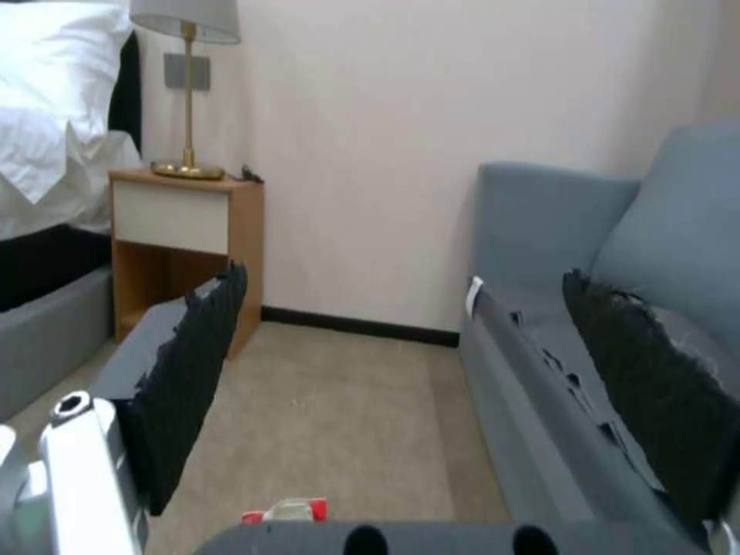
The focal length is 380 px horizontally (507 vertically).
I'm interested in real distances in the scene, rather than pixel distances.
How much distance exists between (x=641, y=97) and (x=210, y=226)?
5.089 feet

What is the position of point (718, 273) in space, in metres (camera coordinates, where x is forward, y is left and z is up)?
(0.802, -0.753, 0.010)

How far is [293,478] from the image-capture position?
855mm

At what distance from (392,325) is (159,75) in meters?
1.174

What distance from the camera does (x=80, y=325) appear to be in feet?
3.615

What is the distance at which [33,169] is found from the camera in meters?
0.878

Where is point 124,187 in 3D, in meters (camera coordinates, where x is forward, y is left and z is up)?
(1.169, 0.773, 0.217)

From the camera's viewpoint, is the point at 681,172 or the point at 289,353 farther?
the point at 289,353

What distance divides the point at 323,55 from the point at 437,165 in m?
0.532

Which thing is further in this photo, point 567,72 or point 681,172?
point 567,72

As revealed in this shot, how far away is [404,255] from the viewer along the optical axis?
1.508 metres

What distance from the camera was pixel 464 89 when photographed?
139.2 cm

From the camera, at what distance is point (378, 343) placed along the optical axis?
1.504 meters

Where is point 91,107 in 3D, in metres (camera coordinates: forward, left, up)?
(1.218, 0.915, 0.424)

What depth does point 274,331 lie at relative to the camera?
149.7cm

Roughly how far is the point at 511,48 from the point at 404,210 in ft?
1.921

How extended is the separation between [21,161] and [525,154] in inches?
59.48

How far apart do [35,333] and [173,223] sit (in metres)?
0.404

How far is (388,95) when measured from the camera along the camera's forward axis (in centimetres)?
141.4

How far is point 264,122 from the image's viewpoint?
57.36 inches
